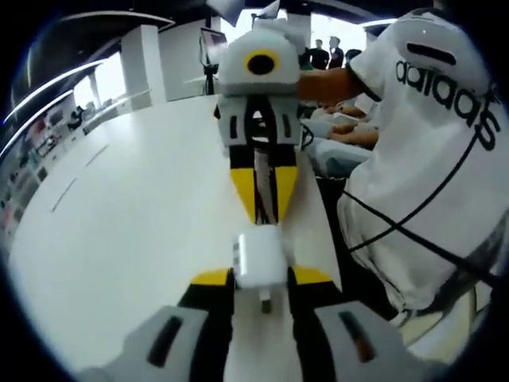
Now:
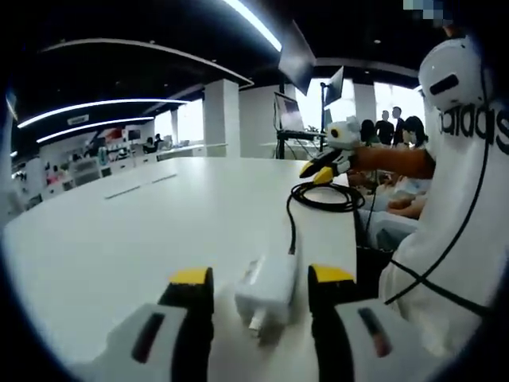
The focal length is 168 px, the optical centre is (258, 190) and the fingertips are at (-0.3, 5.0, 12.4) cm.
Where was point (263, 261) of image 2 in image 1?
[244, 242]
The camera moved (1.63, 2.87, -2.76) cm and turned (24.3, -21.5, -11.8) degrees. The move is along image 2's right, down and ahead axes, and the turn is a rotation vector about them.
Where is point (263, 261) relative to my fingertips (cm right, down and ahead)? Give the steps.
In image 1: (244, 242)
Lens distortion: small
Without the rotation = (244, 242) rotated by (-24.3, 21.5, 11.8) degrees = (291, 344)
Shift in y = 344 - 261 = 83 px
Pixels from centre = 344 - 190 = 154 px
Depth = (focal length × move down - pixels from centre × move ahead) / shift = (168 × 2.87 - 154 × (-2.76)) / 83 = (482.16 - (-425.04)) / 83 = 907.2 / 83 = 10.9 cm
Right of the camera ≈ 0.4 cm
Down from the camera ≈ 4.9 cm
From the fingertips = (right, down, depth) - fingertips = (0.4, 4.9, 10.9) - (-0.3, 5.0, 12.4) = (0.7, -0.1, -1.5) cm
Between the fingers? yes
